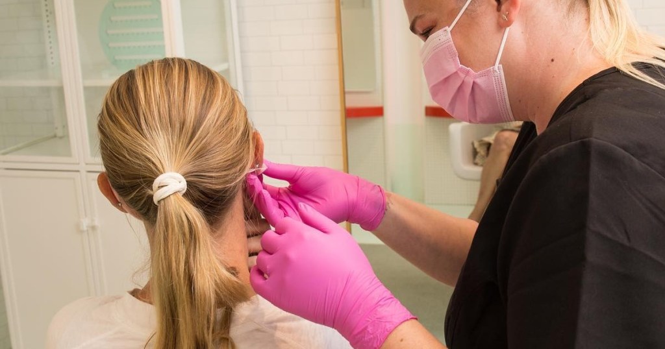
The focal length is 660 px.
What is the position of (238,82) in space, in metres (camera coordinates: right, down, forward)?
(-0.40, -0.39, 2.77)

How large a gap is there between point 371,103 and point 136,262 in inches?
44.9

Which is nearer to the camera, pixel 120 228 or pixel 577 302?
pixel 577 302

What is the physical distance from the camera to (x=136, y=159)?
110cm

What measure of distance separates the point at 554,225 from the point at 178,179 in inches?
22.6

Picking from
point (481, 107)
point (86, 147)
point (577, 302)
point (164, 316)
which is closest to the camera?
point (577, 302)

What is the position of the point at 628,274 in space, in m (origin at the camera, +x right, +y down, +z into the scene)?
(0.39, 0.13, 0.86)

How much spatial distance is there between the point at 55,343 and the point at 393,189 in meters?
1.75

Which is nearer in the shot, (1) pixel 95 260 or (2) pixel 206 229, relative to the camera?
(2) pixel 206 229

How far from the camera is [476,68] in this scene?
4.12 feet

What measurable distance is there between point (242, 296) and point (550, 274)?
1.75 ft

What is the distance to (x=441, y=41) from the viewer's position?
1279mm

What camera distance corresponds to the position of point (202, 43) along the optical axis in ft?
8.70

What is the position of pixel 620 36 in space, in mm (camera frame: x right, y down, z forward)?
(485, -232, 1109)

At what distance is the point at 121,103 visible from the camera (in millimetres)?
1129

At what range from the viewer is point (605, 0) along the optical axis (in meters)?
1.13

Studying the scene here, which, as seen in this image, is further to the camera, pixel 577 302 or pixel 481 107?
pixel 481 107

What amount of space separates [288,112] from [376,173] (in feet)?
1.49

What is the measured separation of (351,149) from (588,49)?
167 centimetres

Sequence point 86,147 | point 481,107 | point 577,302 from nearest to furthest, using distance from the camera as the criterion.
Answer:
point 577,302
point 481,107
point 86,147

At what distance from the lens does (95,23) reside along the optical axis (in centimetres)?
262

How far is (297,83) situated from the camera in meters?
2.75

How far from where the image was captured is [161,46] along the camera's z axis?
2.61 meters
